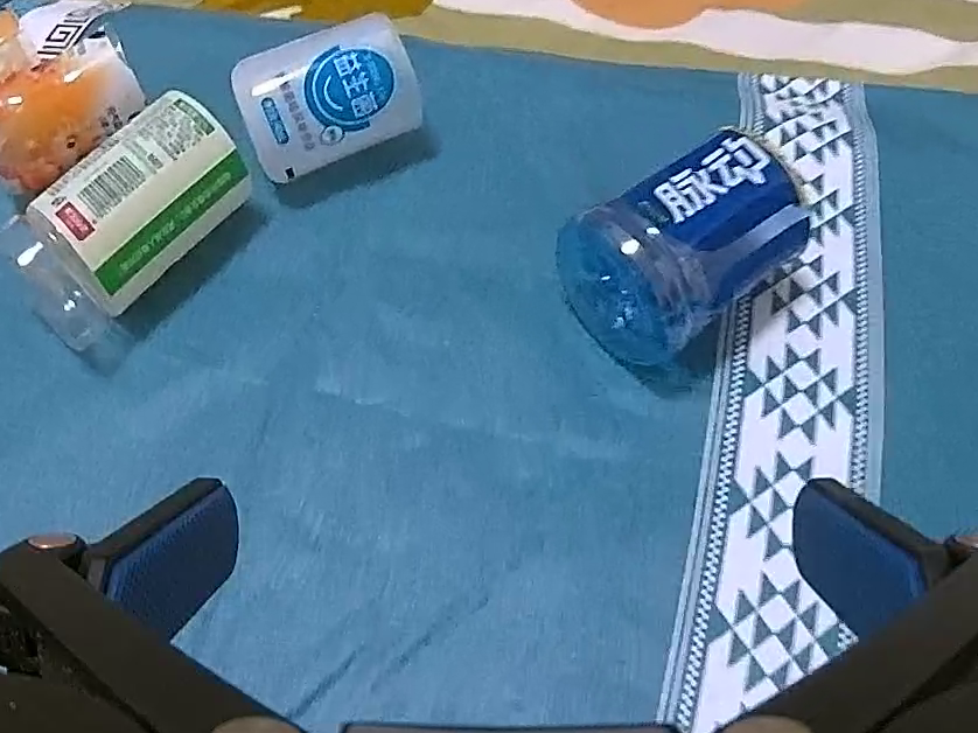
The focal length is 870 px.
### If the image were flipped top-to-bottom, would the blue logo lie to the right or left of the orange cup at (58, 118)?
right

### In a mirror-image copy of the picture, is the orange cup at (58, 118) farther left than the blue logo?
no

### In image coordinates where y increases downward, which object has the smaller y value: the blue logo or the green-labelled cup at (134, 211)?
the blue logo

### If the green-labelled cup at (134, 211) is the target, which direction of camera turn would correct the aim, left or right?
left

